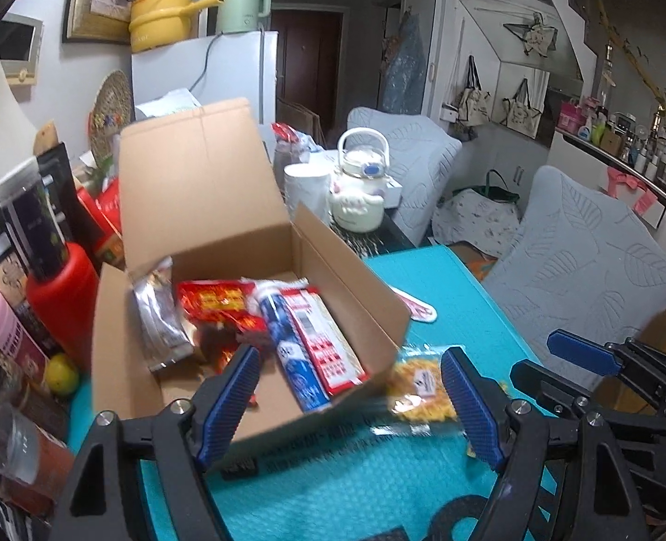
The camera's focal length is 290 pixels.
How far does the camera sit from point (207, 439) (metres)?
Approximately 0.063 metres.
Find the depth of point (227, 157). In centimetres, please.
I'd estimate 36.7 centimetres.
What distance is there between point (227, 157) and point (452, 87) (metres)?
They're about 1.831 metres apart.
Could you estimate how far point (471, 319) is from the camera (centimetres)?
It's 36.4 centimetres away.
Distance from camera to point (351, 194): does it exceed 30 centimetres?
Yes.
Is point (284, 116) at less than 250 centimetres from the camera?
Yes.
